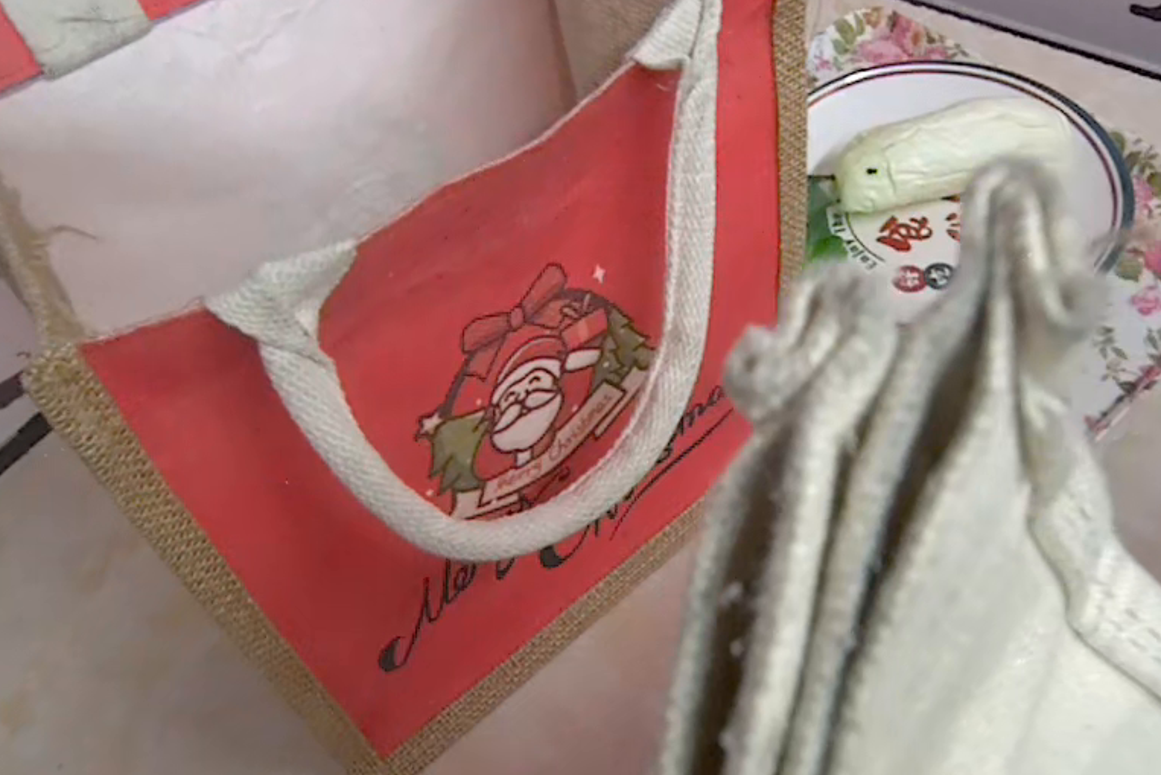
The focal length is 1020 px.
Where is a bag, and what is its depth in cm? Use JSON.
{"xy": [407, 98], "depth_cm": 43.2}
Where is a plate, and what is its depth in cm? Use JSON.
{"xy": [904, 244], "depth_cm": 55.0}
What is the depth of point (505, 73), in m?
0.460
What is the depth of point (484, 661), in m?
0.430
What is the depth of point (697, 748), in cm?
8.3
